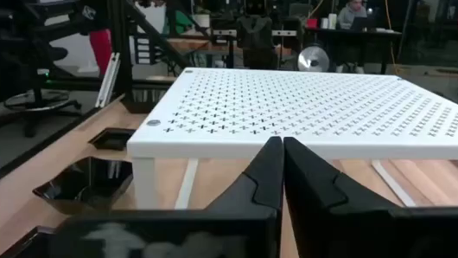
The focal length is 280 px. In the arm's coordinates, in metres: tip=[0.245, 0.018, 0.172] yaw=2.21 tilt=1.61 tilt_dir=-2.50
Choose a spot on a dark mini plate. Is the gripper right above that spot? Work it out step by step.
Dark mini plate: at (30, 249)
Where the gripper would land: (284, 228)
Offset right in the picture ≈ -0.231 m
Offset up in the picture ≈ 0.113 m (as if seen from straight overhead; perspective puts the point's pixel below the landing spot)
Picture right, in the arm's axes = (cos(yaw), sin(yaw)) = (cos(2.21), sin(2.21)) = (-0.597, 0.803)
Picture up, in the arm's axes = (-sin(yaw), cos(yaw)) = (-0.803, -0.597)
Move = offset right · picture right + offset up · picture up = -0.231 · (-0.597, 0.803) + 0.113 · (-0.803, -0.597) = (0.047, -0.253) m
Goal = tip + move = (0.245, 0.018) + (0.047, -0.253) = (0.292, -0.235) m
Length of the move = √(0.047² + (-0.253)²) = 0.257 m
Lined up (within 0.02 m)? 0.257 ≥ 0.02, so no
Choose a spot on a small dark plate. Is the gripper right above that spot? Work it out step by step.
Small dark plate: at (89, 184)
Where the gripper would land: (284, 228)
Offset right in the picture ≈ -0.236 m
Offset up in the picture ≈ 0.218 m
Picture right, in the arm's axes = (cos(yaw), sin(yaw)) = (cos(2.21), sin(2.21)) = (-0.597, 0.803)
Picture up, in the arm's axes = (-sin(yaw), cos(yaw)) = (-0.803, -0.597)
Move = offset right · picture right + offset up · picture up = -0.236 · (-0.597, 0.803) + 0.218 · (-0.803, -0.597) = (-0.034, -0.320) m
Goal = tip + move = (0.245, 0.018) + (-0.034, -0.320) = (0.211, -0.302) m
Length of the move = √((-0.034)² + (-0.320)²) = 0.322 m
Lined up (within 0.02 m)? 0.322 ≥ 0.02, so no
